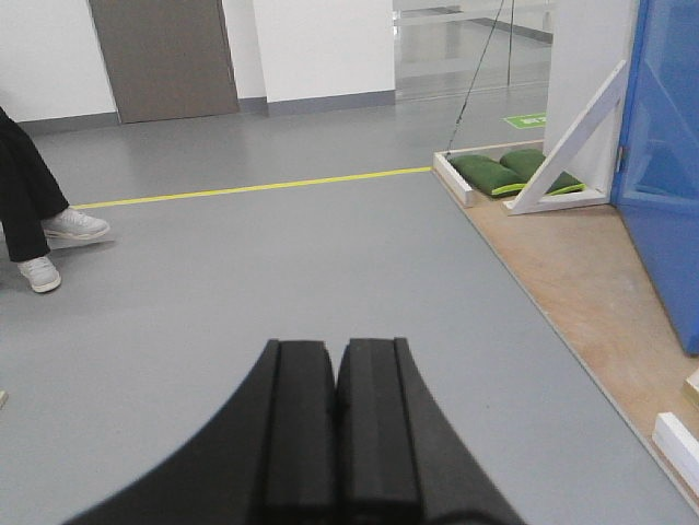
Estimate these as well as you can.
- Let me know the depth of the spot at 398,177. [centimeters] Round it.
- 262 centimeters
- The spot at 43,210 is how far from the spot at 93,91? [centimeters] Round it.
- 224 centimeters
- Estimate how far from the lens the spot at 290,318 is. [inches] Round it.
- 65 inches
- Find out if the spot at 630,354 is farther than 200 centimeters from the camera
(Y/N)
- N
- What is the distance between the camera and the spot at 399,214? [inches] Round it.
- 88 inches
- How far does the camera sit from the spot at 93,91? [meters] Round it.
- 3.85 meters
